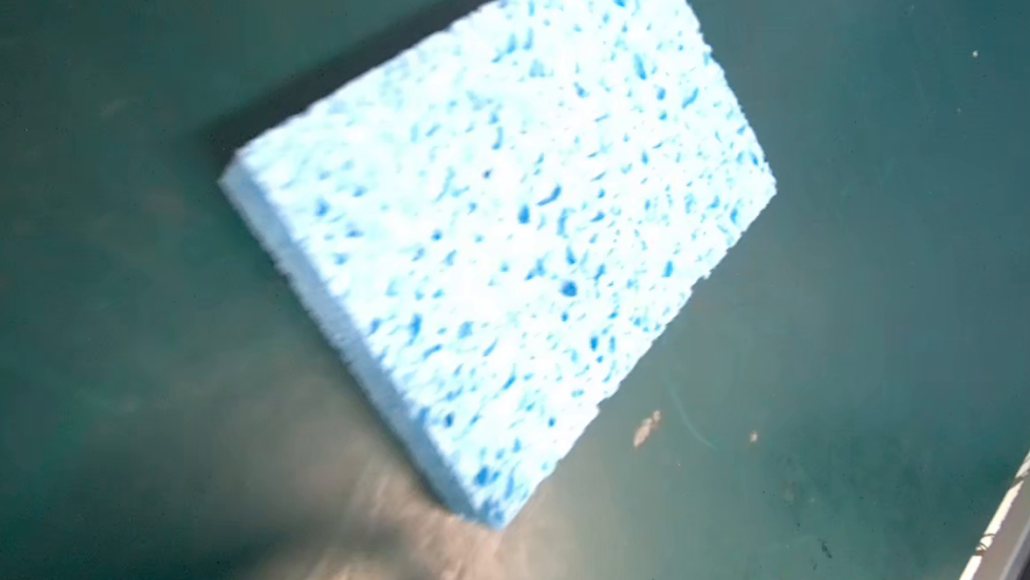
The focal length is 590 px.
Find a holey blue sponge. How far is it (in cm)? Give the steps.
Position in the image: (495, 208)
Opposite edges: (427, 38), (628, 371)
Span in pixels = √((628 − 427)² + (371 − 38)²) = 389 px
Physical span ≈ 7.4 cm
Distance from the camera = focal length × physical span ÷ span in pixels = 590 × 7.4 ÷ 389 = 11.2 cm
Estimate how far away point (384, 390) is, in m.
0.106
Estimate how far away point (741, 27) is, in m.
0.186
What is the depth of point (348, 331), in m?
0.103
